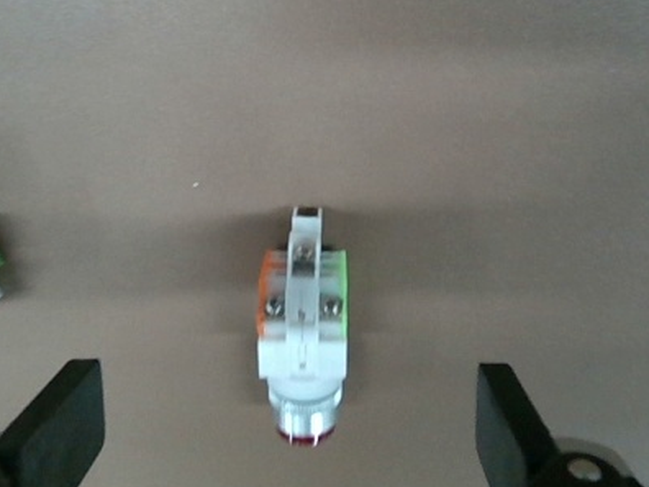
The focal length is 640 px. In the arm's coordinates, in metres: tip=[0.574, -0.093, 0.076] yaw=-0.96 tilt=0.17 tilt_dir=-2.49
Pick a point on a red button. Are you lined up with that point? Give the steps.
Red button: pixel (304, 323)
Where the gripper would land: (297, 313)
Offset right in the picture ~ 0.002 m
Offset up in the picture ~ -0.004 m
Picture right, in the arm's axes = (cos(yaw), sin(yaw)) = (cos(-0.96), sin(-0.96)) = (0.574, -0.819)
Picture up, in the arm's axes = (-sin(yaw), cos(yaw)) = (0.819, 0.574)
Move = offset right * picture right + offset up * picture up = 0.002 * (0.574, -0.819) + (-0.004) * (0.819, 0.574) = (-0.002, -0.004) m
Goal = tip + move = (0.574, -0.093) + (-0.002, -0.004) = (0.572, -0.097) m
Length of the move = sqrt((-0.002)**2 + (-0.004)**2) = 0.004 m
Lined up (within 0.02 m)? 0.004 < 0.02, so yes
